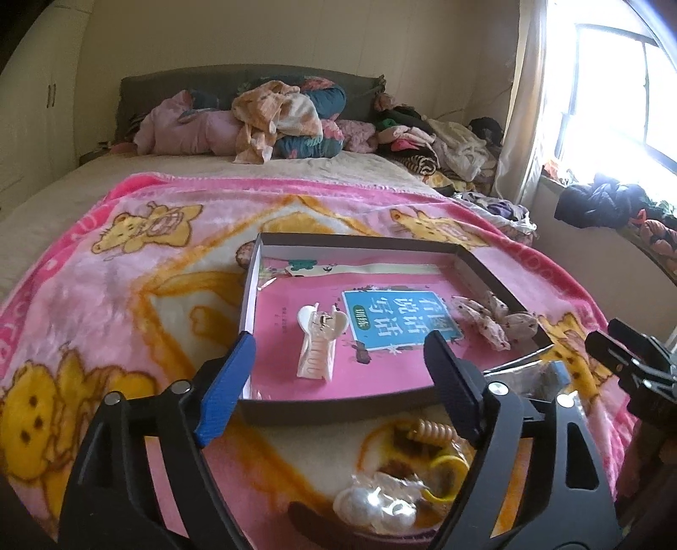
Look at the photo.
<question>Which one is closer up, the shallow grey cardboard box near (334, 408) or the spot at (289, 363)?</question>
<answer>The shallow grey cardboard box near (334, 408).</answer>
